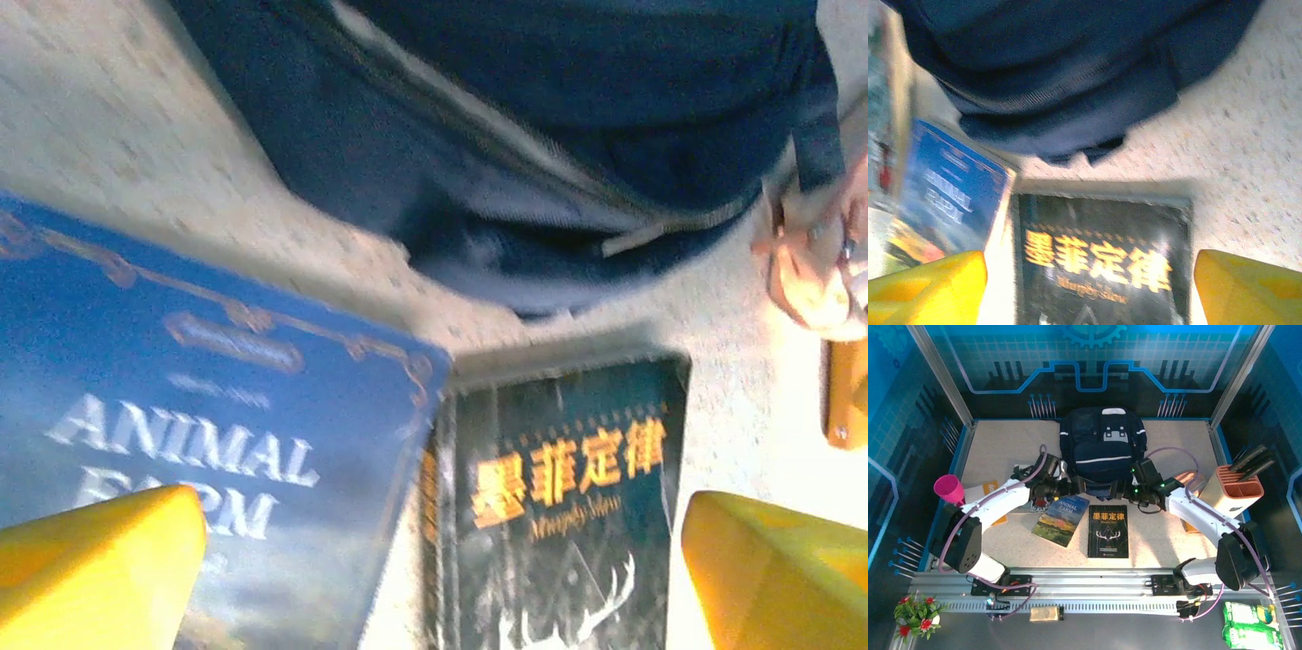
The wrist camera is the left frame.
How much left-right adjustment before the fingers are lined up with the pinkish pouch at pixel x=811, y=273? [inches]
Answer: Right 9.1 inches
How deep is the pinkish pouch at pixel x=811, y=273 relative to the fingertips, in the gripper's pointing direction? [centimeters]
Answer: About 24.3 centimeters
